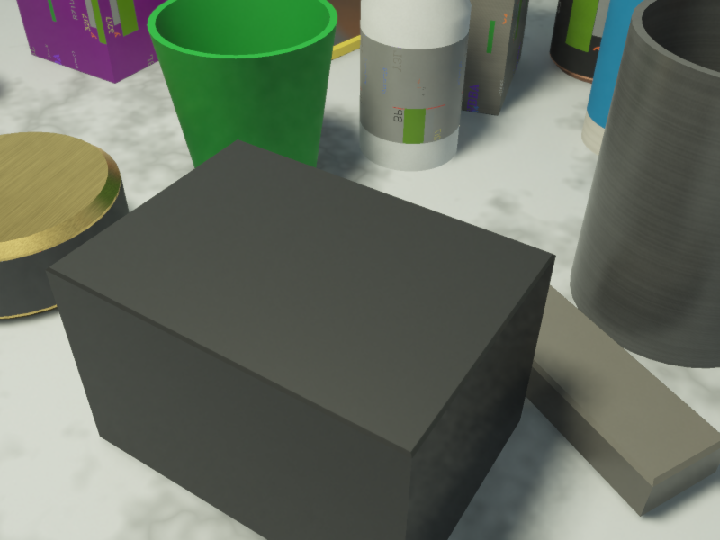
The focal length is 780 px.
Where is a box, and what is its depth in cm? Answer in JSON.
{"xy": [305, 346], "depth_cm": 18.3}
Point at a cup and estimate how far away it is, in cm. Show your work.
Location: (247, 85)
Opposite edges: (166, 84), (328, 84)
Size in the image = 328 − 166 = 162 px
Real size ≈ 6.5 cm
Depth = focal length × real size ÷ size in the image = 780 × 6.5 ÷ 162 = 31.3 cm
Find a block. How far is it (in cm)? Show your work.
Location: (617, 410)
Opposite edges: (573, 445), (643, 366)
Size in the image = √((643 − 573)² + (445 − 366)²) = 106 px
Real size ≈ 3.4 cm
Depth = focal length × real size ÷ size in the image = 780 × 3.4 ÷ 106 = 25.0 cm
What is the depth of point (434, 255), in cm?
21.0
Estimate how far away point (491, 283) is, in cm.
20.2
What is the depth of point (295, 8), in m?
0.343
